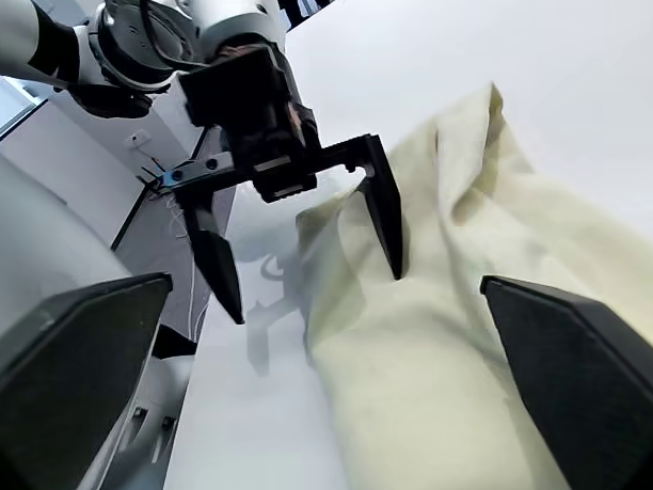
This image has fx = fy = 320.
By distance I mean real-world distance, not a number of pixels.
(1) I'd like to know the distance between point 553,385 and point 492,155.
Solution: 16.3 centimeters
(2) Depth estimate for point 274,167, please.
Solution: 18.0 centimeters
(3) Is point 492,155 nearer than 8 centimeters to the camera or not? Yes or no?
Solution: no
